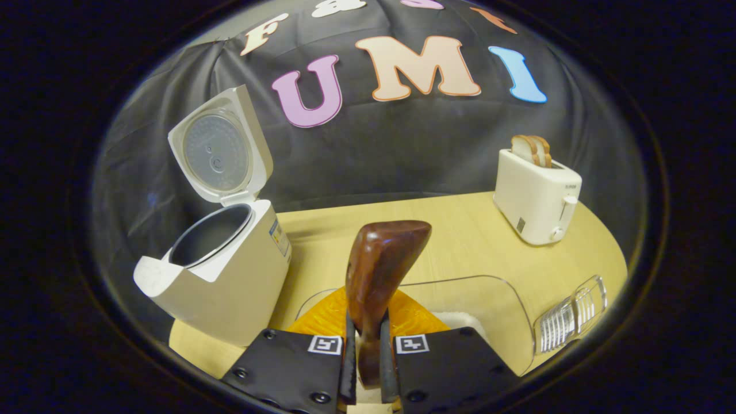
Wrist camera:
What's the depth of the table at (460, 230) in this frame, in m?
Close to 0.367 m.
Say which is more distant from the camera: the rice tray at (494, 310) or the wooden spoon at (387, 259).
That's the rice tray.
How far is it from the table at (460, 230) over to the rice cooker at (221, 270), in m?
I'd say 0.432 m.
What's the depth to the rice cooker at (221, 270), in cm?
The depth is 15.6 cm.
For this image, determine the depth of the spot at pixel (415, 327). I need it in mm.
Estimated at 81 mm.
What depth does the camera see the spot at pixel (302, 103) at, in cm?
Close to 50.7 cm.
